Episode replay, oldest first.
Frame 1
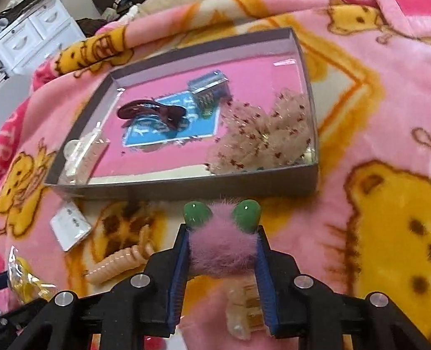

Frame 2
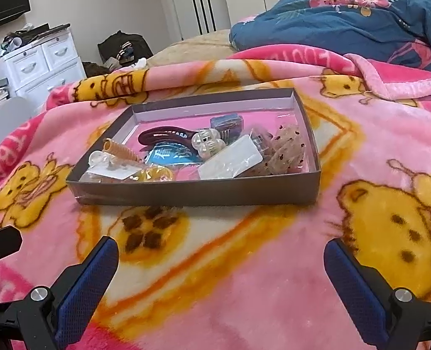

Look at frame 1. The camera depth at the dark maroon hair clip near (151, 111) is 29.7 centimetres.
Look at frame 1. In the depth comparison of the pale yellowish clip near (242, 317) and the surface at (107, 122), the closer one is the pale yellowish clip near (242, 317).
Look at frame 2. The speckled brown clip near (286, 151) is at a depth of 24.5 centimetres.
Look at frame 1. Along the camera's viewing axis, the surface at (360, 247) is 15.3 centimetres out.
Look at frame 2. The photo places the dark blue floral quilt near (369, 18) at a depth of 43.6 centimetres.
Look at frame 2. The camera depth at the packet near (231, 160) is 27.0 centimetres.
